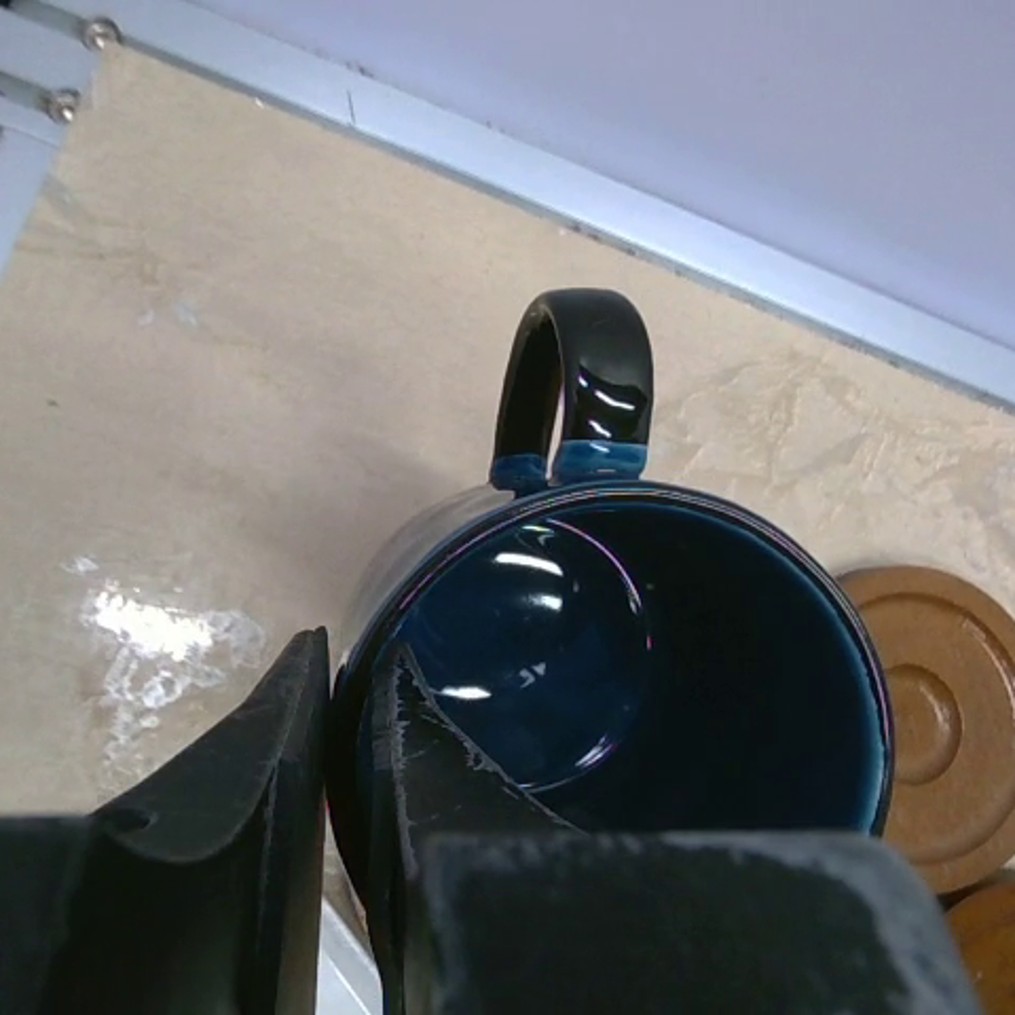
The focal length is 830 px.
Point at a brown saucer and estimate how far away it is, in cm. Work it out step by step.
Position in the image: (973, 728)
Endpoints: (935, 571), (986, 874)
Size in pixels = sqrt((986 - 935)^2 + (874 - 571)^2) = 307 px
Real size ≈ 10.3 cm
Distance = focal length * real size / size in pixels = 830 * 10.3 / 307 = 27.8 cm
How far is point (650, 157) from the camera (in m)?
0.29
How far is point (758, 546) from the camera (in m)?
0.13
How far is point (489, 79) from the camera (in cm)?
28.6
